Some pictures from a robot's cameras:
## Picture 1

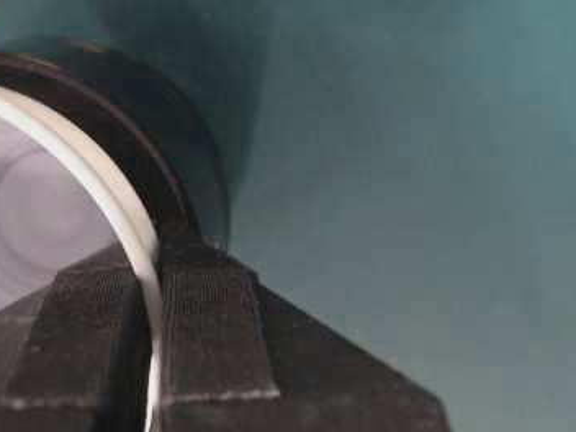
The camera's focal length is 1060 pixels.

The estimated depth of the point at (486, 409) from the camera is 25 cm.
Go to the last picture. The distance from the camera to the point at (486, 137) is 24 cm.
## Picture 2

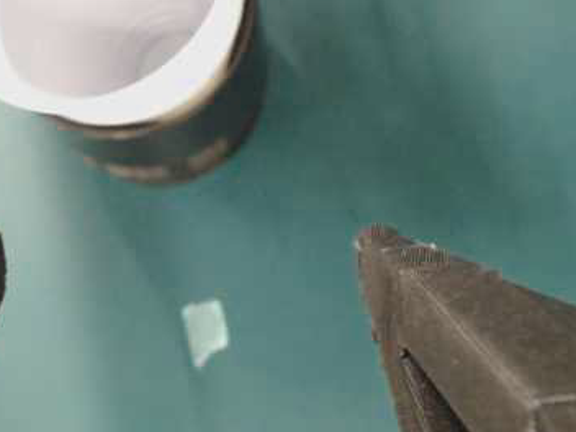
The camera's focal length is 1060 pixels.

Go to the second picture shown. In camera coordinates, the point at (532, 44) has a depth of 35 cm.
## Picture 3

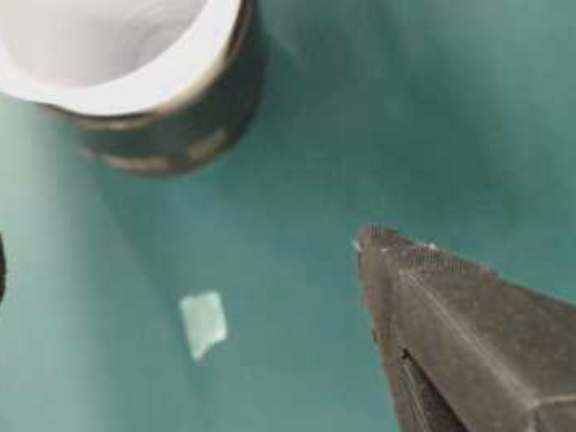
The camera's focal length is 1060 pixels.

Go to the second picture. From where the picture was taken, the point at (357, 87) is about 35 cm away.
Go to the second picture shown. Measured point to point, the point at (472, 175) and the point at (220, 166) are 8 cm apart.
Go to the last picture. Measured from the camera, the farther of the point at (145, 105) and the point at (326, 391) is the point at (326, 391).
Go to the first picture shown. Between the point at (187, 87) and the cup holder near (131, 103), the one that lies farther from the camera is the point at (187, 87).
